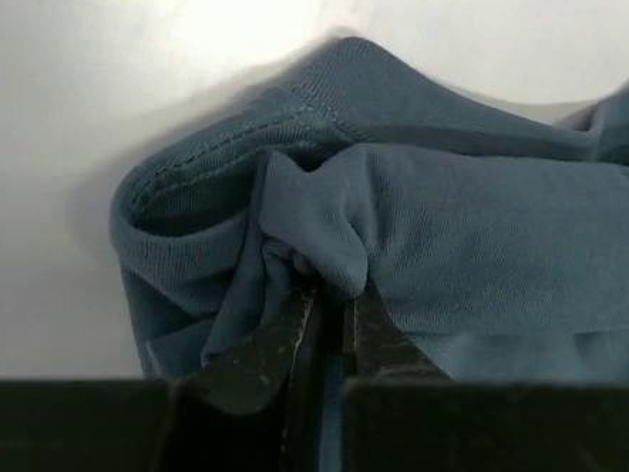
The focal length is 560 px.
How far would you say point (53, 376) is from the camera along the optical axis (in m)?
0.137

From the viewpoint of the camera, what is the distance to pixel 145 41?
12.4 centimetres

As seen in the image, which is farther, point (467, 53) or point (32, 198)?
point (467, 53)

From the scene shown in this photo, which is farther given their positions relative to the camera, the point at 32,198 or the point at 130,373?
the point at 130,373

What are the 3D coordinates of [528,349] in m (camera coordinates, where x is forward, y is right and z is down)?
(0.182, 0.072, 0.038)

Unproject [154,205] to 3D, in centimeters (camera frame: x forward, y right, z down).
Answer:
(13.1, -3.7, -0.7)

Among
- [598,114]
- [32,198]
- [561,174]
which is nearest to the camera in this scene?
[32,198]

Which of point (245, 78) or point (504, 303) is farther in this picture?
point (504, 303)

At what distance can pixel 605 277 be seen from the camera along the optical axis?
0.163 metres

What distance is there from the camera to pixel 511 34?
164mm

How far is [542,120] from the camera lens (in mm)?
180

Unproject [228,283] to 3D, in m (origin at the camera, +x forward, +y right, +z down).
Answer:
(0.139, -0.021, 0.012)

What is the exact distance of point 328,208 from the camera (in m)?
0.133

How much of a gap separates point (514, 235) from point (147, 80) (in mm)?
102

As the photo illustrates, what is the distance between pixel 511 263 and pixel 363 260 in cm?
4.6

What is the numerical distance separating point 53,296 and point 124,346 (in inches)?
0.84

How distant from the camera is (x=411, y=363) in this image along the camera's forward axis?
87 mm

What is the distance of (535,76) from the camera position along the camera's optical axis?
0.173m

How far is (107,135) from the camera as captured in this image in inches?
4.97

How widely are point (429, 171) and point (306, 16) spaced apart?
0.050 m

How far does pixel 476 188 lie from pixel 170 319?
87mm

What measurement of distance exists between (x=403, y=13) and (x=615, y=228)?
91 millimetres

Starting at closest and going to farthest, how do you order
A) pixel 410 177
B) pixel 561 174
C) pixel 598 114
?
pixel 410 177 → pixel 561 174 → pixel 598 114
